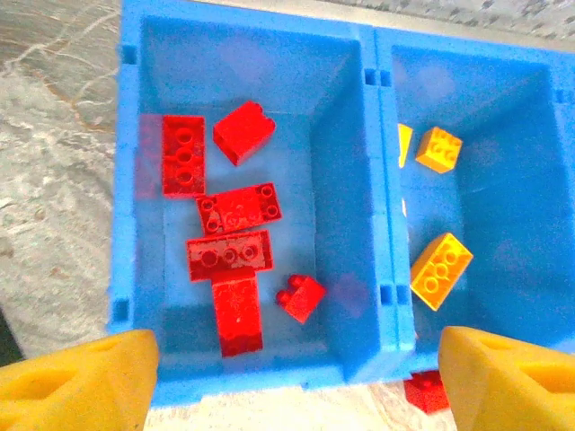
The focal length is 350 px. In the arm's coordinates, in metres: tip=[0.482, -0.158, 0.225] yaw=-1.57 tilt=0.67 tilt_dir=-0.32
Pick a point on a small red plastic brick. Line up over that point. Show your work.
Small red plastic brick: pixel (244, 130)
Going straight down, the gripper lands at: (240, 307)
Error right in the image ≈ 0.000 m
Error up in the image ≈ 0.137 m
Image right, in the arm's axes = (cos(yaw), sin(yaw)) = (cos(-1.57), sin(-1.57)) = (0.001, -1.000)
Image up, in the arm's axes = (-sin(yaw), cos(yaw)) = (1.000, 0.001)
Move = error right × image right + error up × image up = 0.000 × (0.001, -1.000) + 0.137 × (1.000, 0.001) = (0.137, 0.000) m
Goal = tip + move = (0.482, -0.158) + (0.137, 0.000) = (0.619, -0.158) m
Length of the move = √(0.137² + 0.000²) = 0.137 m
Lined up before moving (within 0.02 m)? 0.137 ≥ 0.02, so no
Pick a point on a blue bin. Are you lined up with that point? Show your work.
Blue bin: pixel (336, 84)
Going straight down, the gripper lands at: (240, 307)
Error right in the image ≈ 0.065 m
Error up in the image ≈ 0.166 m
Image right, in the arm's axes = (cos(yaw), sin(yaw)) = (cos(-1.57), sin(-1.57)) = (0.001, -1.000)
Image up, in the arm's axes = (-sin(yaw), cos(yaw)) = (1.000, 0.001)
Move = error right × image right + error up × image up = 0.065 × (0.001, -1.000) + 0.166 × (1.000, 0.001) = (0.166, -0.065) m
Goal = tip + move = (0.482, -0.158) + (0.166, -0.065) = (0.648, -0.223) m
Length of the move = √(0.166² + (-0.065)²) = 0.178 m
Lined up (within 0.02 m)? 0.178 ≥ 0.02, so no
